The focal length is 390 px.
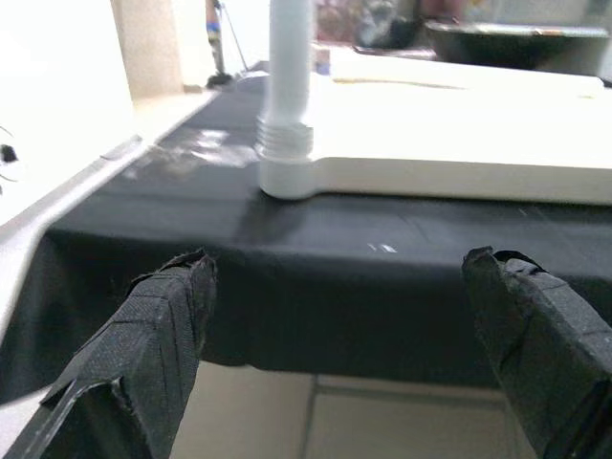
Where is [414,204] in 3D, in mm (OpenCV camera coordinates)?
(89, -16, 317)

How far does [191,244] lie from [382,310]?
13.4 centimetres

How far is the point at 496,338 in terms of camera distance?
0.085 m

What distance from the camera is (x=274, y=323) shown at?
262 millimetres

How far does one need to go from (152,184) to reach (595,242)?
1.156ft

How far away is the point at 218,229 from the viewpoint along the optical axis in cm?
27.7

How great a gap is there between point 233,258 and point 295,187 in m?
0.092

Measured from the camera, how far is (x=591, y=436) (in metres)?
0.061

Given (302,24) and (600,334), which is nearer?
(600,334)

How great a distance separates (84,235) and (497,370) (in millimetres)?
263

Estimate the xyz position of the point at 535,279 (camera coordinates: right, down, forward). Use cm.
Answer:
(4.7, 1.2, 7.8)

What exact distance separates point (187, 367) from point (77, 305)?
0.236 metres

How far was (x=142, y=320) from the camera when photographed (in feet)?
0.223

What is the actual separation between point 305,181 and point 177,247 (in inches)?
4.59

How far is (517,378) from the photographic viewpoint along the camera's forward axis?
0.255ft

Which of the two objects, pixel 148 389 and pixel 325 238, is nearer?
pixel 148 389

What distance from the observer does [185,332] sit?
81 mm

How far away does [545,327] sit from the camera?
0.070m

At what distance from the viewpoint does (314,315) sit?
0.256 metres

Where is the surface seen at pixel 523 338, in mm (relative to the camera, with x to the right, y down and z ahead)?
(43, 23, 76)

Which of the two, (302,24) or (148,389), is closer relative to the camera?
(148,389)
